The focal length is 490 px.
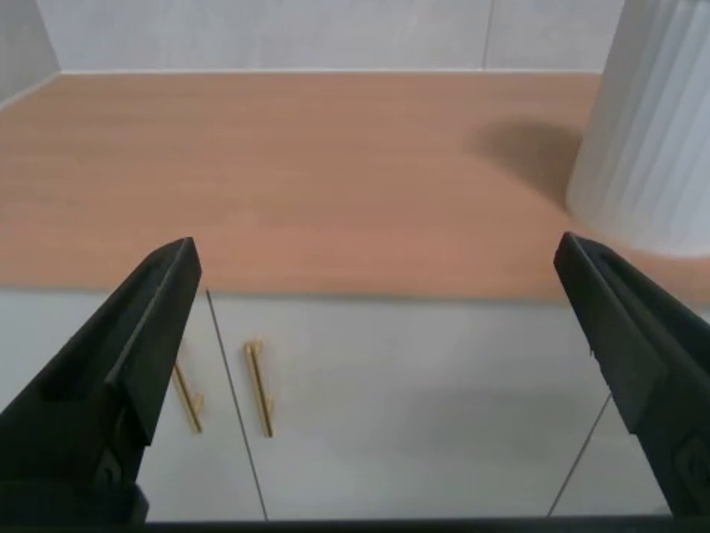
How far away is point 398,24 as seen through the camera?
0.822m

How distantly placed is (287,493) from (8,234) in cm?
48.6

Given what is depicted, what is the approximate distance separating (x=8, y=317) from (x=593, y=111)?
1.890 feet

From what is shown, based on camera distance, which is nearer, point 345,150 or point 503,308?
point 503,308

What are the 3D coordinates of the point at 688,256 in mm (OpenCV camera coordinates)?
(286, -8, 413)

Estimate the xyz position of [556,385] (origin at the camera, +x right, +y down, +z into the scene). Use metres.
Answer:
(0.202, 0.120, 0.480)

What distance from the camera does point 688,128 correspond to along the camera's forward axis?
1.168ft

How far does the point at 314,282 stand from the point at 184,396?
0.201 m

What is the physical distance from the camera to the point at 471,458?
583 millimetres

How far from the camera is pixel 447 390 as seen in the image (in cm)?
49.4

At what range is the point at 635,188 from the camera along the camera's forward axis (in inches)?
15.67

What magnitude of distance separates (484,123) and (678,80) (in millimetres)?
337

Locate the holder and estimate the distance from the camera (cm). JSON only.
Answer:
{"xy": [685, 126], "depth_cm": 35.7}

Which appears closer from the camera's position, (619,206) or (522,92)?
(619,206)

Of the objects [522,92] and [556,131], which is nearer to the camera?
[556,131]

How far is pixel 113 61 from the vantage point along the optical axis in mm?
873

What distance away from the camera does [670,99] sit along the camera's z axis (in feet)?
1.162

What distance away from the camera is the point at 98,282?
39.3 cm
